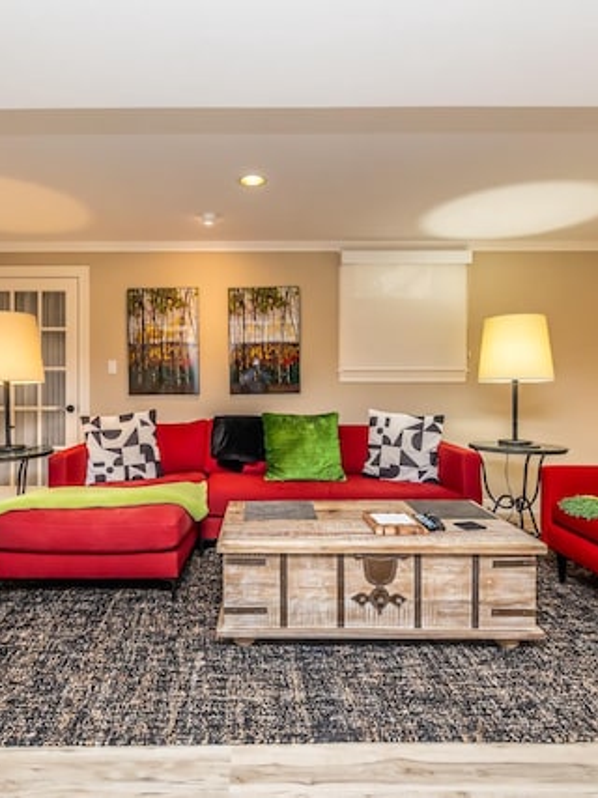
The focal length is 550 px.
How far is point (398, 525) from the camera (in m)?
2.334
